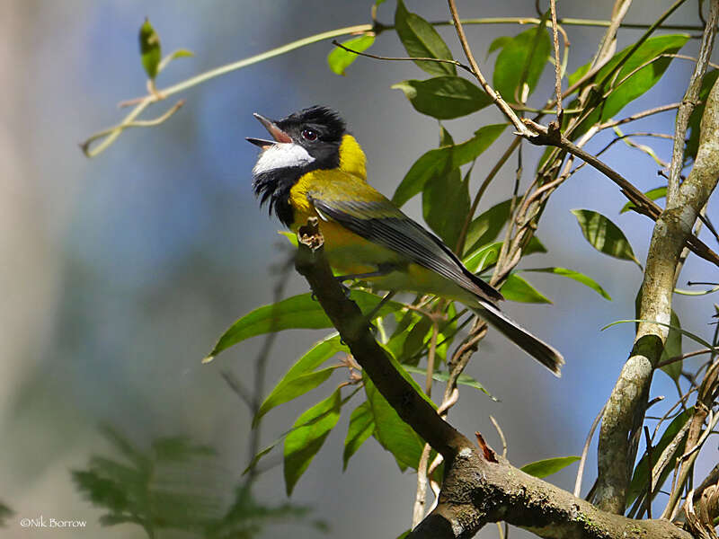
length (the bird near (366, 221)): 17.3 cm
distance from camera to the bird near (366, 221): 48.1 cm
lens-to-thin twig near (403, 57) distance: 44.4 cm
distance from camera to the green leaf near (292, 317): 42.5 cm
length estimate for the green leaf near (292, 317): 7.8 cm
